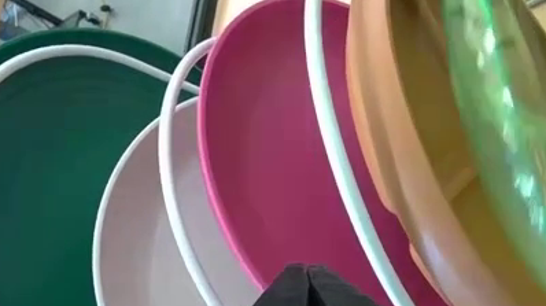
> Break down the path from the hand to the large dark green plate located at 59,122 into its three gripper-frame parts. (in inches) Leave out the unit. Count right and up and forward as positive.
(-4.7, 0.7, 5.4)
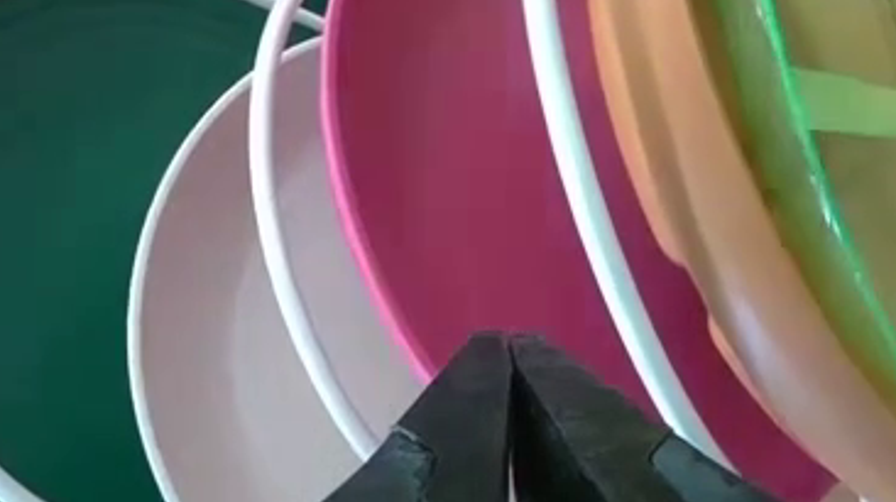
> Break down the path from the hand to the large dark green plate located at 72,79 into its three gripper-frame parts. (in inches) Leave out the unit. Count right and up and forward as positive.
(-4.5, 0.7, 5.0)
